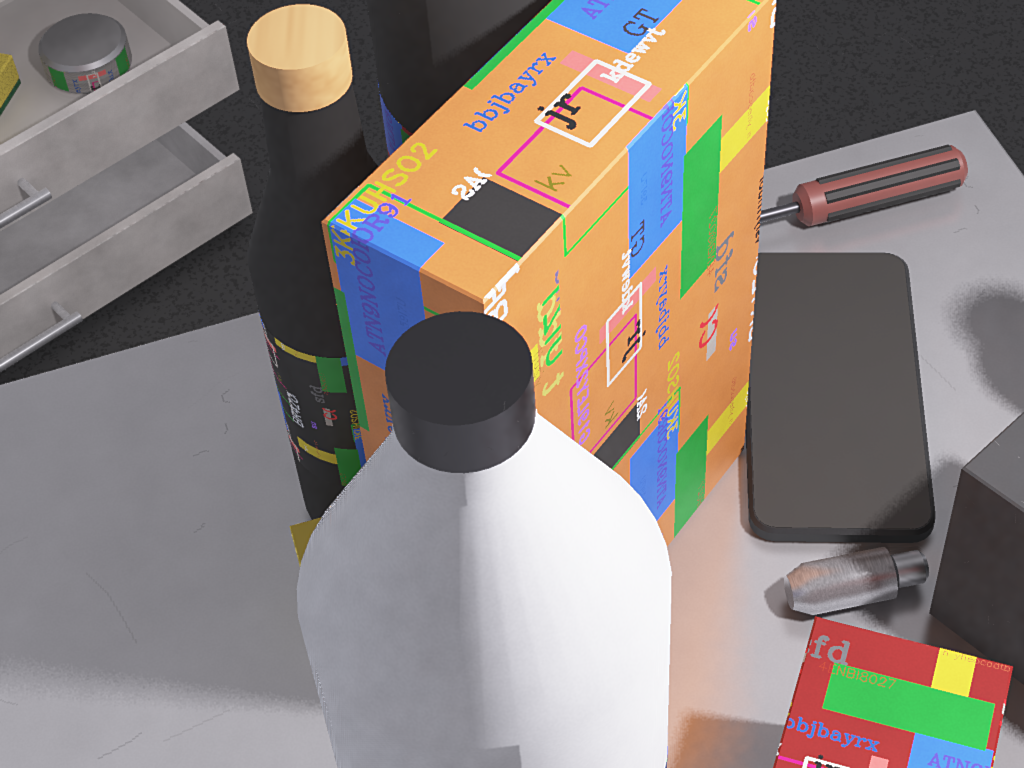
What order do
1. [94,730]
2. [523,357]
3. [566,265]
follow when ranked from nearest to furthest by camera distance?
[523,357]
[566,265]
[94,730]

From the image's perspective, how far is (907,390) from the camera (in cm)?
75.5

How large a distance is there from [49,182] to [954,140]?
1.060 metres

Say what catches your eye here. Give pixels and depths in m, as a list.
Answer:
- plug (853, 579): 0.688 m
- phone (836, 402): 0.753 m

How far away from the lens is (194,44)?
1.734 m

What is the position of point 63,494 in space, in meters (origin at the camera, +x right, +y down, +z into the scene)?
(-0.180, 0.044, 0.754)

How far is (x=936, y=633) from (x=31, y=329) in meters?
1.322

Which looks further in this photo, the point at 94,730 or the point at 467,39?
the point at 94,730

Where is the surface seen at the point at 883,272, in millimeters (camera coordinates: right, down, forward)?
(157, -47, 795)

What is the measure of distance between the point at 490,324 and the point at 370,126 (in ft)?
5.600

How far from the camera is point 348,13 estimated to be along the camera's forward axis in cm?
218.9

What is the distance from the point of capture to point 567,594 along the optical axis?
0.406m

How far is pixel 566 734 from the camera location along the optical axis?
0.417 m

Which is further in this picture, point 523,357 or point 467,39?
point 467,39

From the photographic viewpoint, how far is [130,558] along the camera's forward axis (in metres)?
0.733

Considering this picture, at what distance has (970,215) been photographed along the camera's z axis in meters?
0.825

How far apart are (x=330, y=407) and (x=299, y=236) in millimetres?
77

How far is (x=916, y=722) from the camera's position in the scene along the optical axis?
23.12 inches
